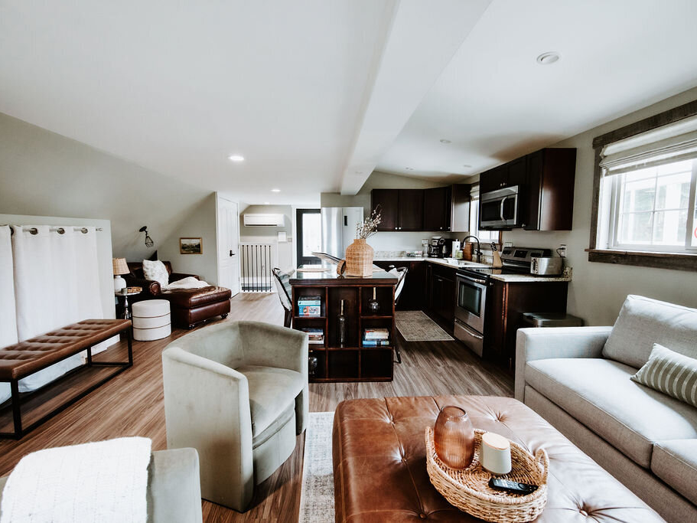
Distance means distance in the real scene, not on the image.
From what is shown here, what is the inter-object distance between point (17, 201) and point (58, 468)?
3277 millimetres

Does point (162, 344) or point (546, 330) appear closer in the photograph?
point (546, 330)

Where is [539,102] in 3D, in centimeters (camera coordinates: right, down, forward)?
(150, -125, 234)

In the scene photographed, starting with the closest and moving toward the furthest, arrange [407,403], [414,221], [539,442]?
[539,442], [407,403], [414,221]

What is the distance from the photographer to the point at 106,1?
3.61 feet

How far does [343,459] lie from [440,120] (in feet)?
9.51

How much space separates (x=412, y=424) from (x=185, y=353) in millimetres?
1141

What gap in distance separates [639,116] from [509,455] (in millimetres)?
2794

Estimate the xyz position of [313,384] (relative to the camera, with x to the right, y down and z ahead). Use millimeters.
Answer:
(-326, 1108, 2579)

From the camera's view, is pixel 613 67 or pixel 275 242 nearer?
pixel 613 67

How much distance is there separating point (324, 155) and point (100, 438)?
306cm

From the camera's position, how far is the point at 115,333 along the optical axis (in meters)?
2.63

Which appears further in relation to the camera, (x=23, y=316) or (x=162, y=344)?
(x=162, y=344)

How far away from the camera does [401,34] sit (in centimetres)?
120

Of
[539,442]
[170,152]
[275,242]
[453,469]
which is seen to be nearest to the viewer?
[453,469]

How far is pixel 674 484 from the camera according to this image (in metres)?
1.21

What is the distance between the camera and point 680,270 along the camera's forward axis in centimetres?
210

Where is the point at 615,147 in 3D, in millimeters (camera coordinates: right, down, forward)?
(2211, -948, 2506)

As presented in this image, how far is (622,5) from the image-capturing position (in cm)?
138

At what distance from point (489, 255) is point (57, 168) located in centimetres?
526

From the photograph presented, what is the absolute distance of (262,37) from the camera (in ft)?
4.48

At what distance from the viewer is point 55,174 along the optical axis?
261 cm

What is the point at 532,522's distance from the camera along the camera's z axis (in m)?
0.88
